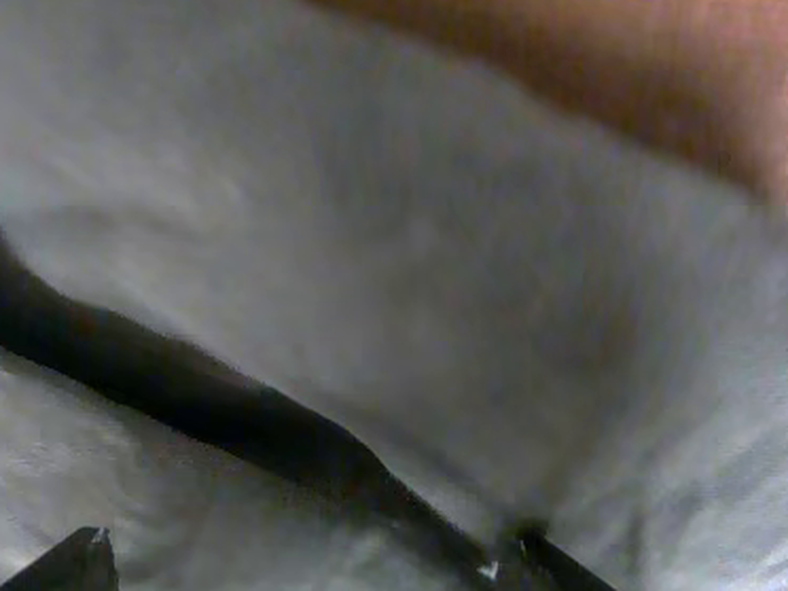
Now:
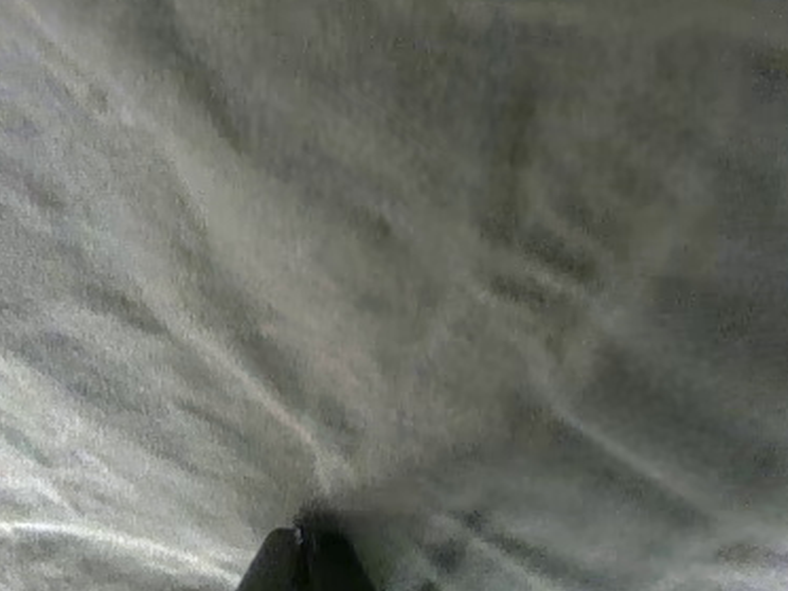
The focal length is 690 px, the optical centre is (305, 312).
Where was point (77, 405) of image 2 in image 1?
out of view
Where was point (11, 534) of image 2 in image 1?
out of view
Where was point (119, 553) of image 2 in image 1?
out of view
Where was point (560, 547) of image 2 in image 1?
out of view
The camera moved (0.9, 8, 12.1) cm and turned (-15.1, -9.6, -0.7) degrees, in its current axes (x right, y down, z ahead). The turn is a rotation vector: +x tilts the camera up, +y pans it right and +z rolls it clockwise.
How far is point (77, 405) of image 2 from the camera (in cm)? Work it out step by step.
Same point in image 1: out of view, so can't triangulate
Depth: about 10.0 cm
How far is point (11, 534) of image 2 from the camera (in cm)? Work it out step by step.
Same point in image 1: out of view, so can't triangulate
Depth: about 12.9 cm
